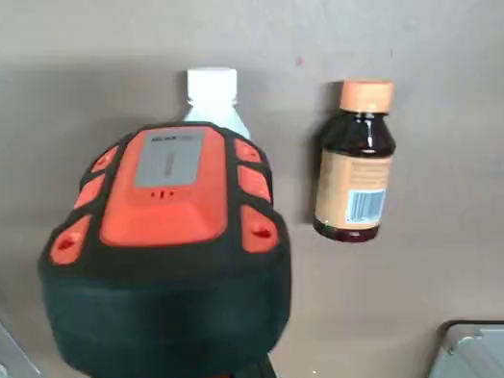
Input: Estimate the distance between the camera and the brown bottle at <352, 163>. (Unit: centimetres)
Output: 22.3 cm
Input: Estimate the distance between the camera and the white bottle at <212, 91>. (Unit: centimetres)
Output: 20.9 cm
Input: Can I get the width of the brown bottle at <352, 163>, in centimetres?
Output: 4.1 cm
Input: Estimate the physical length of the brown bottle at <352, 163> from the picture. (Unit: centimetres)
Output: 9.7 cm
